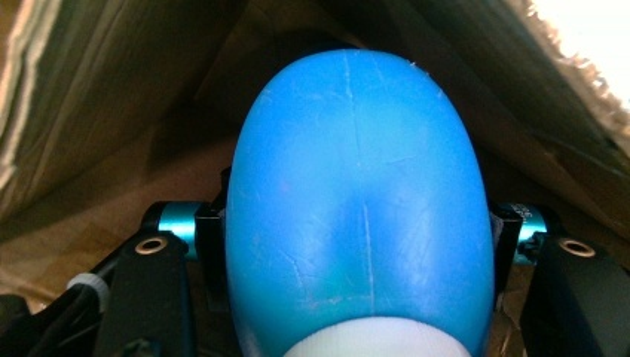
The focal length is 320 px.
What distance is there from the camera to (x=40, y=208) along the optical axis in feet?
0.272

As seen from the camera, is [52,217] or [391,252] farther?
[52,217]

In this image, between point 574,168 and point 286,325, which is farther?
point 574,168

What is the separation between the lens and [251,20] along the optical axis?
0.634 feet

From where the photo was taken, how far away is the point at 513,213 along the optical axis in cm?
8.4

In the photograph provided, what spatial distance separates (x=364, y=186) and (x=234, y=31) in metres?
0.168

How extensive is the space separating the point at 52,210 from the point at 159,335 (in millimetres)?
57

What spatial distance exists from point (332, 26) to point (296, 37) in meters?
0.023

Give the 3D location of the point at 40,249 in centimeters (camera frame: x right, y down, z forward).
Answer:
(-6.5, 1.7, 7.6)

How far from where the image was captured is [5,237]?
7.2 cm

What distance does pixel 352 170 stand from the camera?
0.220ft

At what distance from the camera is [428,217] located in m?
0.065

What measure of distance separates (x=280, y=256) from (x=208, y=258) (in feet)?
0.090

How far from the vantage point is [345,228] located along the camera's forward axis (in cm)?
6.5

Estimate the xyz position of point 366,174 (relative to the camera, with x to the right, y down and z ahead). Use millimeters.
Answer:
(11, -1, 67)

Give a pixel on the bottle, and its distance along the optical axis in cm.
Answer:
(357,216), 6.5 cm

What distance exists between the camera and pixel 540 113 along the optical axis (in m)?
0.074
